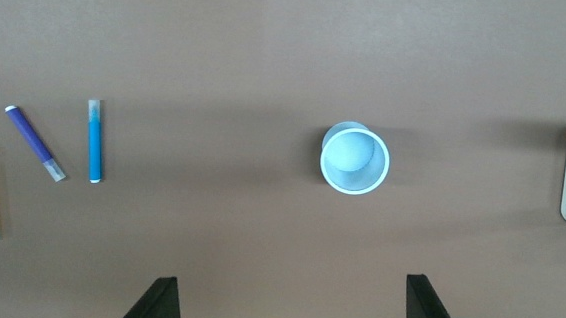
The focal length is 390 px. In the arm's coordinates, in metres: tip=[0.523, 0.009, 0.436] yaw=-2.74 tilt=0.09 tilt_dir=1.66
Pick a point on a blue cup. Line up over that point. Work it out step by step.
Blue cup: at (355, 157)
Where the gripper would land: (316, 122)
Offset right in the picture ≈ 0.059 m
Offset up in the picture ≈ -0.053 m
Picture right, in the arm's axes = (cos(yaw), sin(yaw)) = (cos(-2.74), sin(-2.74)) = (-0.920, -0.391)
Picture up, in the arm's axes = (-sin(yaw), cos(yaw)) = (0.391, -0.920)
Move = offset right * picture right + offset up * picture up = 0.059 * (-0.920, -0.391) + (-0.053) * (0.391, -0.920) = (-0.075, 0.026) m
New position = tip + move = (0.523, 0.009) + (-0.075, 0.026) = (0.448, 0.035) m
Distance to move = sqrt((-0.075)^2 + 0.026^2) = 0.079 m
Lined up to begin with (within 0.02 m)? 0.079 >= 0.02, so no
